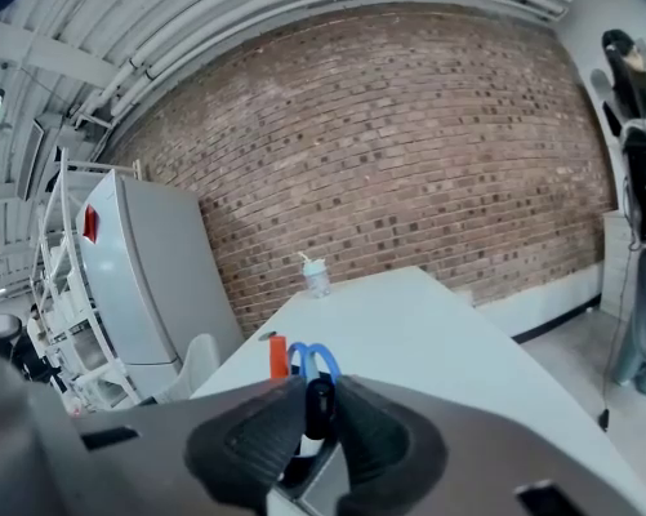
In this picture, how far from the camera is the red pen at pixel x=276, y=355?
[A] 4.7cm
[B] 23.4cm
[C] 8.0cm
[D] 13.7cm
D
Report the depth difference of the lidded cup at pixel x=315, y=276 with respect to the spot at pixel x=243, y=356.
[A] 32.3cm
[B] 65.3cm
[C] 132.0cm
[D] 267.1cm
A
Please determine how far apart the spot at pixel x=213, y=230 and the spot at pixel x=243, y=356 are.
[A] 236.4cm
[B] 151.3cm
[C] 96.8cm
C
